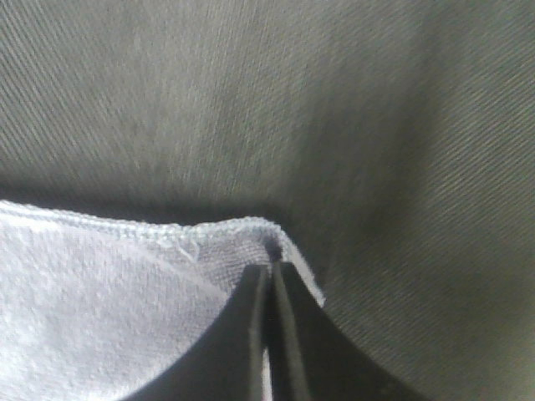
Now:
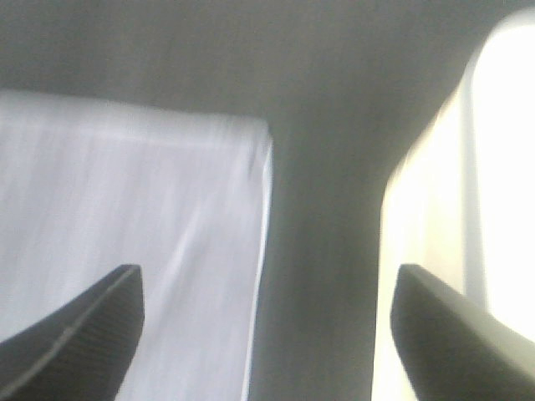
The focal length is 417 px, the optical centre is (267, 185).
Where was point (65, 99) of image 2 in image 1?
out of view
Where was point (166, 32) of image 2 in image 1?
out of view
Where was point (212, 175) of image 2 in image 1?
out of view
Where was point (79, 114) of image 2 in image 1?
out of view
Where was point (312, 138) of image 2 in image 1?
out of view
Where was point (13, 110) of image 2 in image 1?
out of view
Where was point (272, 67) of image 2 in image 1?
out of view
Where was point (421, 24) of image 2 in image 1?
out of view
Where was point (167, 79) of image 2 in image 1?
out of view
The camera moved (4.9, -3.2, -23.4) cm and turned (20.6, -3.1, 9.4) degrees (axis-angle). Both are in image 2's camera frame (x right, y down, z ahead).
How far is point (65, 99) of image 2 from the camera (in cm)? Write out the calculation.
Same point in image 1: out of view, so can't triangulate
Depth by eye ≈ 43.1 cm
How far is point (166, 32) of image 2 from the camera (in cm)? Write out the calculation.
Same point in image 1: out of view, so can't triangulate
Depth by eye ≈ 46.5 cm
